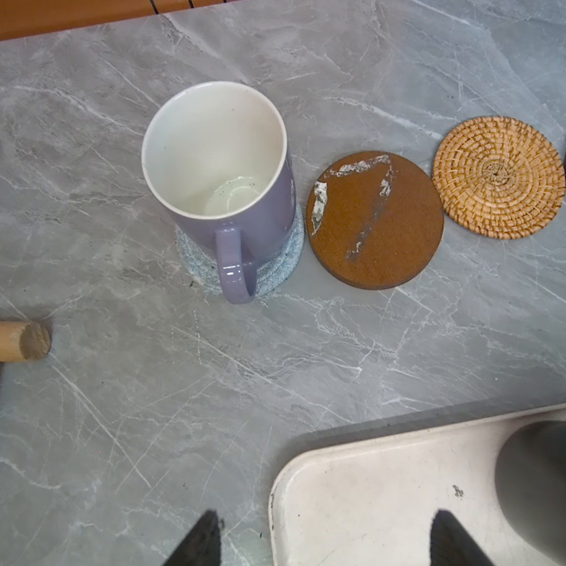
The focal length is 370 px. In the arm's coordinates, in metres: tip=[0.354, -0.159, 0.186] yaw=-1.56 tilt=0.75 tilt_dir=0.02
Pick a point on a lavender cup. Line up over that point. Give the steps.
Lavender cup: pixel (217, 166)
Going straight down, the gripper lands at: (332, 472)
Offset right in the picture ~ -0.086 m
Offset up in the picture ~ 0.207 m
Picture right, in the arm's axes = (cos(yaw), sin(yaw)) = (cos(-1.56), sin(-1.56)) = (0.011, -1.000)
Picture up, in the arm's axes = (-sin(yaw), cos(yaw)) = (1.000, 0.011)
Move = offset right * picture right + offset up * picture up = -0.086 * (0.011, -1.000) + 0.207 * (1.000, 0.011) = (0.206, 0.088) m
Target = tip + move = (0.354, -0.159) + (0.206, 0.088) = (0.560, -0.071) m
Length of the move = sqrt(0.206**2 + 0.088**2) = 0.224 m
Lined up already (within 0.02 m)? 0.224 >= 0.02, so no
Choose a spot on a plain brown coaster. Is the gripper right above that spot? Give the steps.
Plain brown coaster: pixel (374, 220)
Going straight down, the gripper lands at: (332, 472)
Offset right in the picture ~ 0.034 m
Offset up in the picture ~ 0.175 m
Picture right, in the arm's axes = (cos(yaw), sin(yaw)) = (cos(-1.56), sin(-1.56)) = (0.011, -1.000)
Picture up, in the arm's axes = (-sin(yaw), cos(yaw)) = (1.000, 0.011)
Move = offset right * picture right + offset up * picture up = 0.034 * (0.011, -1.000) + 0.175 * (1.000, 0.011) = (0.175, -0.032) m
Target = tip + move = (0.354, -0.159) + (0.175, -0.032) = (0.529, -0.191) m
Length of the move = sqrt(0.175**2 + (-0.032)**2) = 0.178 m
Lined up (within 0.02 m)? 0.178 >= 0.02, so no
